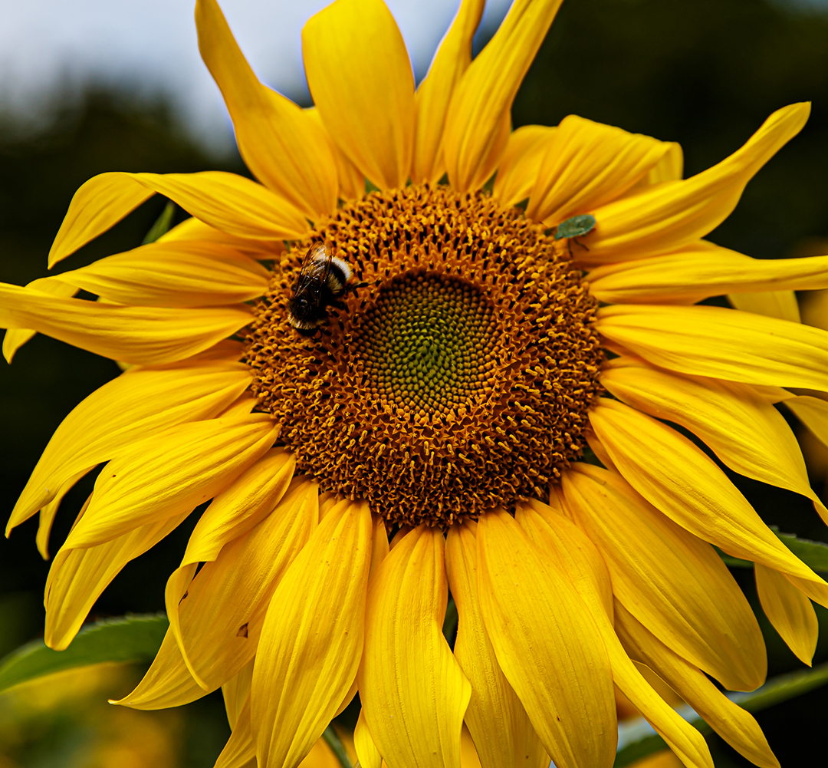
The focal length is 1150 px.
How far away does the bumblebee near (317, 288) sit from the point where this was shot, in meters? 0.225m.
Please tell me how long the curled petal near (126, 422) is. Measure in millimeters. 56mm.
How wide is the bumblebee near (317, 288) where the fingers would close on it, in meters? 0.009m.
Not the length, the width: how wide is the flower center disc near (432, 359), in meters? 0.071m.
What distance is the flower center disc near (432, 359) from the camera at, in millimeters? 233mm.
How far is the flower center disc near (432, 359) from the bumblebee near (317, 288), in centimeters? 2.8cm.
